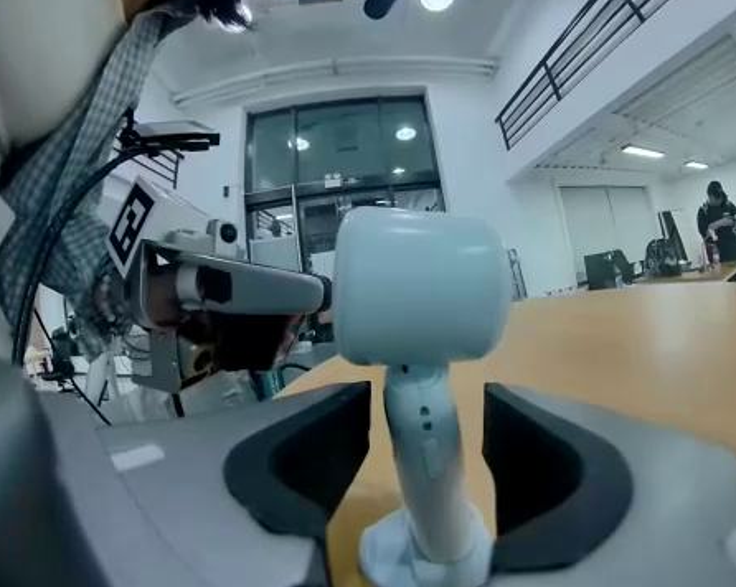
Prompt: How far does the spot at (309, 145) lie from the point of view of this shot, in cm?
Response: Approximately 344.9 cm.

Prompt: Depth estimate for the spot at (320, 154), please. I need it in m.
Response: It's 3.448 m away.

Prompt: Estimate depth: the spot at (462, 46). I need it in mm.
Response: Somewhere near 2474 mm.

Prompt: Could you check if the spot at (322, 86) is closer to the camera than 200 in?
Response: Yes

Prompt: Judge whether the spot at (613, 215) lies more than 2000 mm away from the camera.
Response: Yes

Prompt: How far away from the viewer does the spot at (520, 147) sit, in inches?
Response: 99.4 in, roughly.

